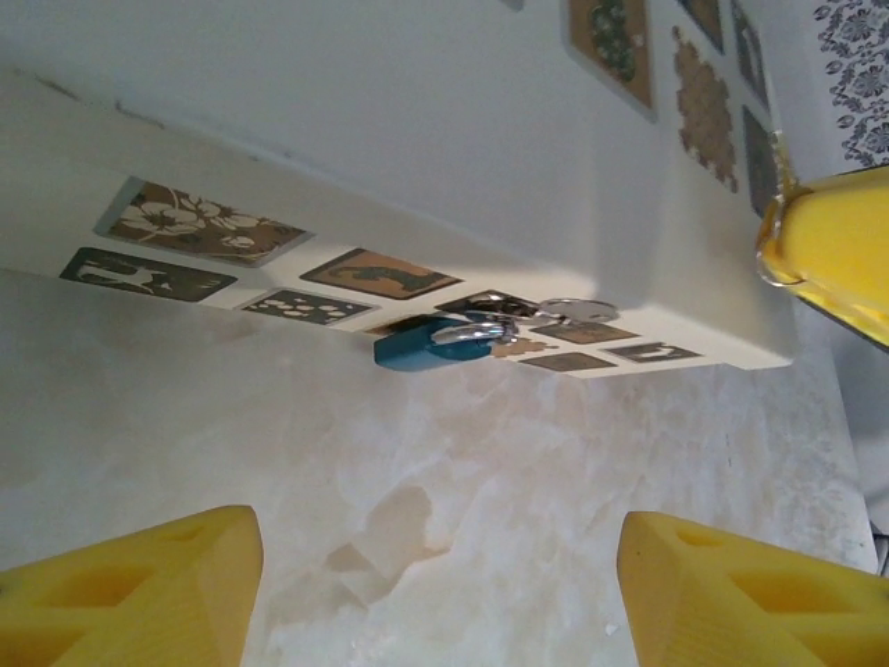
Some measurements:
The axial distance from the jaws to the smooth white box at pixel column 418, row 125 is 14 mm.
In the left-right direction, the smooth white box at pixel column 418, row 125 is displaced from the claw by 3 mm left.
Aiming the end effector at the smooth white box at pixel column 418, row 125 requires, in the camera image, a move up.
